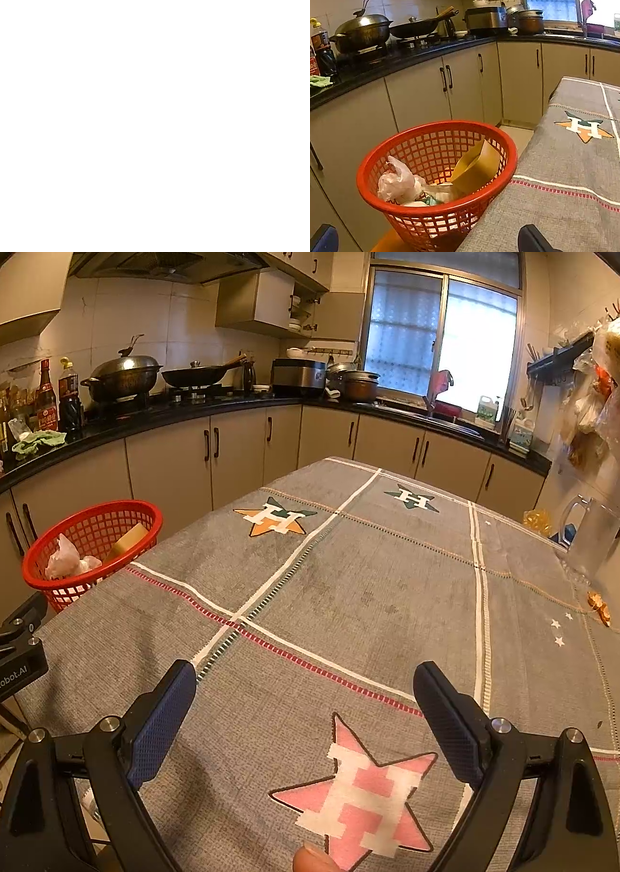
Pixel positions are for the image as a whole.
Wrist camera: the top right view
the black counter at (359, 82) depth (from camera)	26.7 in
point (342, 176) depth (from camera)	25.9 in
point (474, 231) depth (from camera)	6.7 in
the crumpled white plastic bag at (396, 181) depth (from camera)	10.6 in
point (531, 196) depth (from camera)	7.9 in
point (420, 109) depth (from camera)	38.8 in
